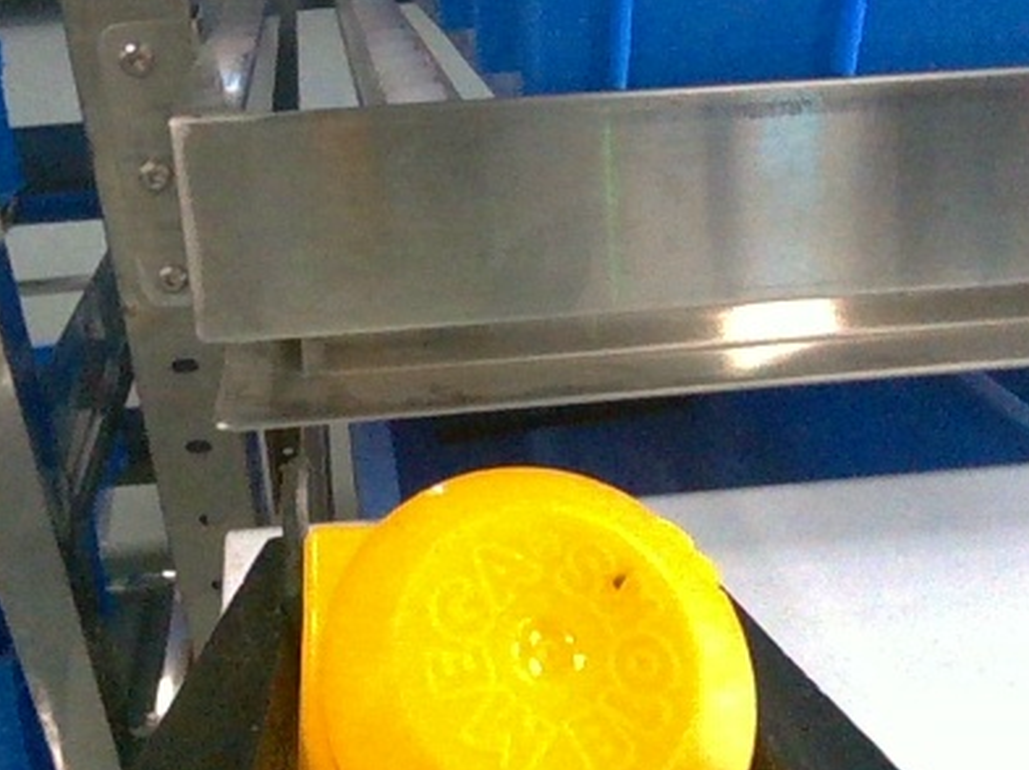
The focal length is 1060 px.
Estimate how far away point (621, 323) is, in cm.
36.2
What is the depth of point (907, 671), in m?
0.353
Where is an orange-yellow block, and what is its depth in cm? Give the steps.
Pixel: (532, 687)
Opposite edges: (302, 709), (755, 709)
Apparent span = 755 - 302 = 453 px
Physical span ~ 3.1 cm
Distance from the camera = focal length * physical span / apparent span = 1060 * 3.1 / 453 = 7.3 cm
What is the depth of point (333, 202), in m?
0.308
